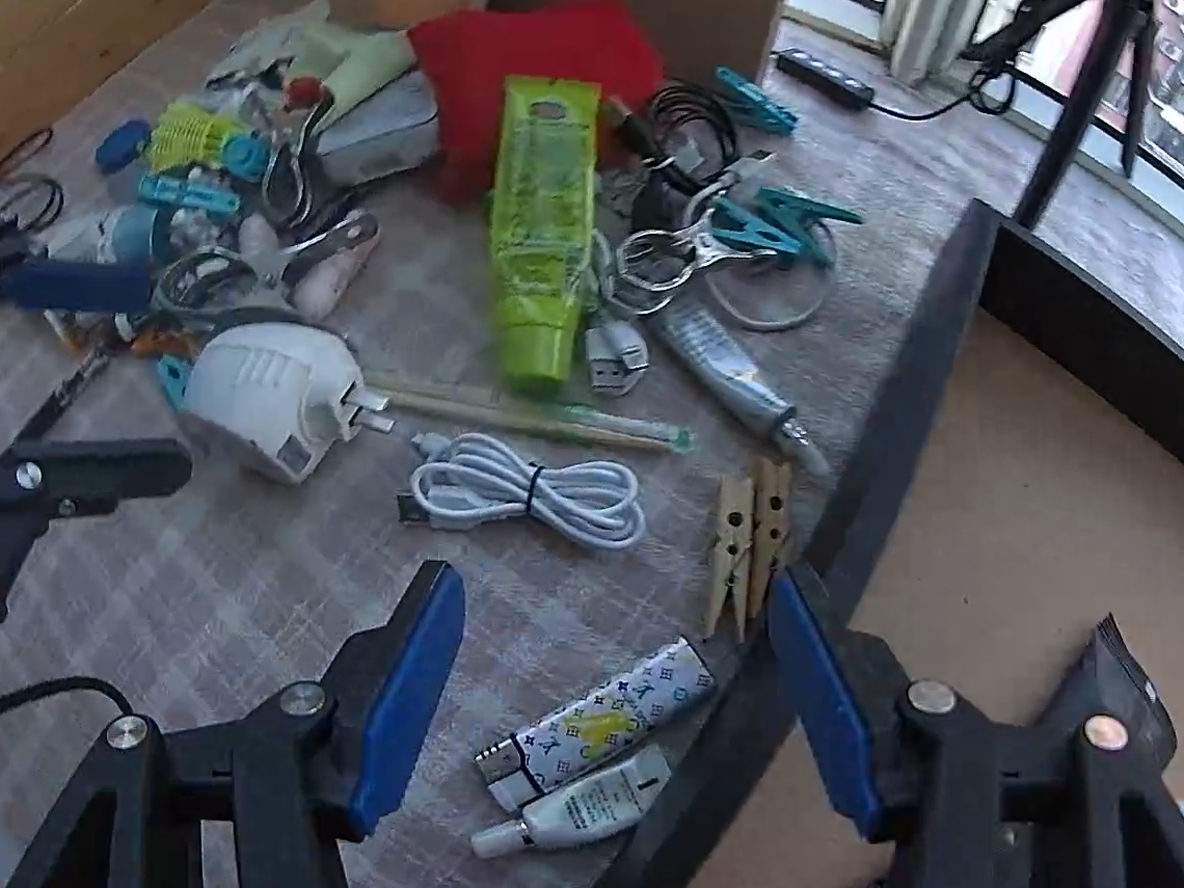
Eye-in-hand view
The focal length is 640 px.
1. Is the horizontal gap from the dark container @ (915, 380) to the right edge bigger than half the image width?
no
2. A point further along the ray from the patterned tube @ (603, 712) past the white plug adapter lies on which side of the white plug adapter, left or right?
left
3. Sweeping your gaze from the left side of the picture, which of the dark packet @ (1123, 692) or the white plug adapter would you notice later?
the dark packet
4. Ranked by vertical place in the image, with rank 1 nearest the top edge, which of the white plug adapter or the green tube @ (546, 224) has the higher-numbered rank?
the white plug adapter
5. Going by the picture, should the dark container @ (915, 380) be shifted right or left to make it more off-centre?
right
